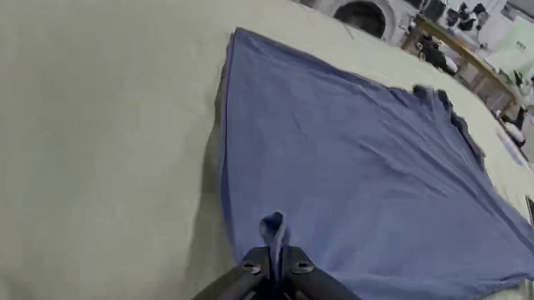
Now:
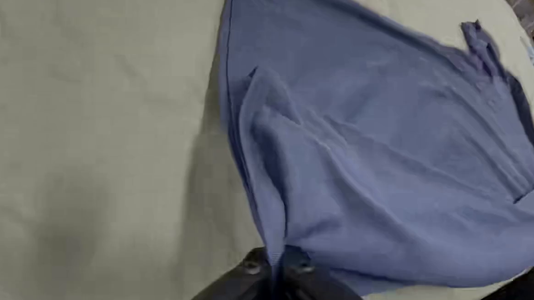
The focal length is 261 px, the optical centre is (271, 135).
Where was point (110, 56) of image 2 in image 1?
[66, 278]
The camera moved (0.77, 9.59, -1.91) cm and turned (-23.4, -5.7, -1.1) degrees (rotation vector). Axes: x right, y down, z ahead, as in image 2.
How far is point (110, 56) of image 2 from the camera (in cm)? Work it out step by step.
In image 1: (66, 278)
Lens distortion: too large to triangulate
Depth by eye ~ 17.6 cm
